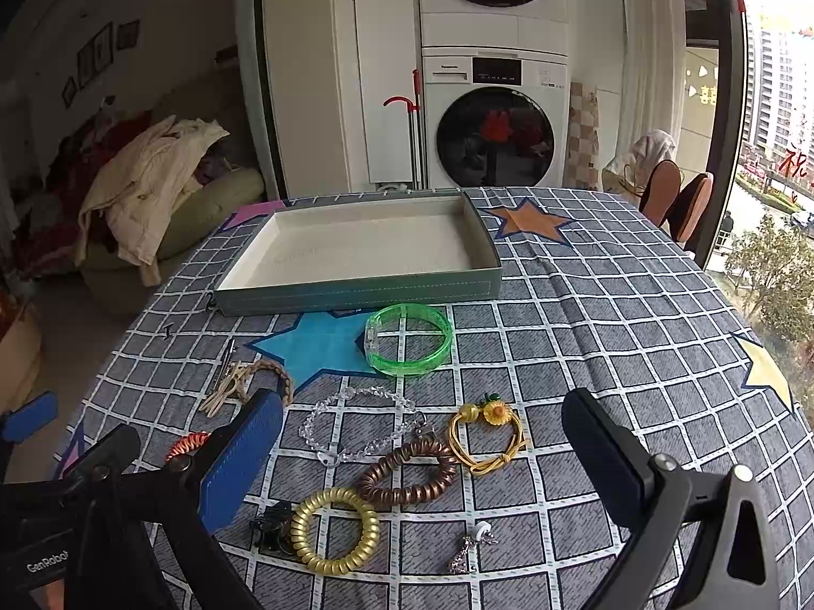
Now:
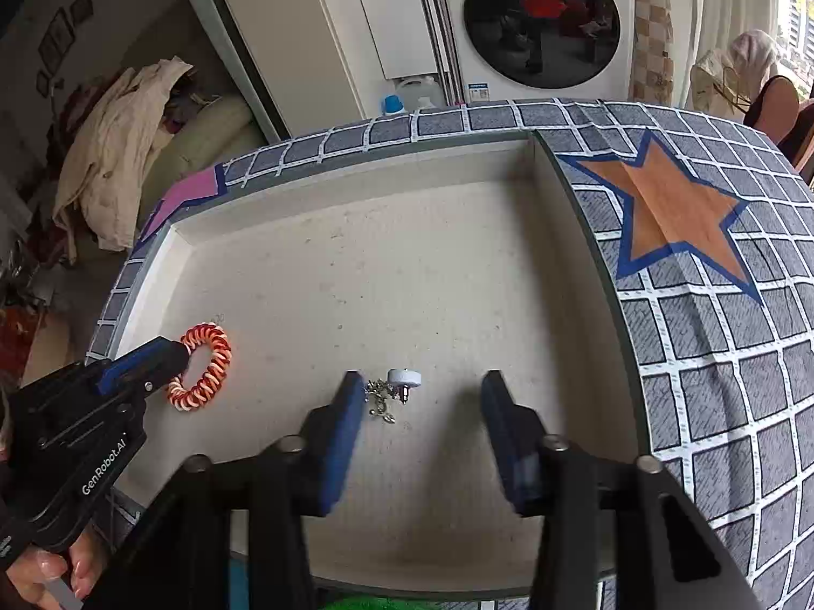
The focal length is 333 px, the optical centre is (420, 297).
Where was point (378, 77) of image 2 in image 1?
[365, 181]
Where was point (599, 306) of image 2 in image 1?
[480, 232]
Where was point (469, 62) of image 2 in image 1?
[436, 175]
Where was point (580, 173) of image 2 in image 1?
[484, 212]
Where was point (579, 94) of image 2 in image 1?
hidden
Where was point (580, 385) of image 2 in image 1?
[476, 258]
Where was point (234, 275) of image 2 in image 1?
[321, 237]
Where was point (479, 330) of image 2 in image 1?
[438, 248]
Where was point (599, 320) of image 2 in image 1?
[480, 236]
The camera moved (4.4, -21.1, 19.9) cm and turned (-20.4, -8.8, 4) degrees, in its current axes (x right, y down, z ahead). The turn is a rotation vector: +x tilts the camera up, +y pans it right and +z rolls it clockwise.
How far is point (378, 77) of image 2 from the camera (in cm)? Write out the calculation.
Same point in image 1: (365, 181)
Lens distortion: too large to triangulate
Depth ~ 94.8 cm
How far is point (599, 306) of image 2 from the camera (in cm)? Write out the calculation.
Same point in image 1: (480, 232)
Lens distortion: too large to triangulate
Depth ~ 11.6 cm
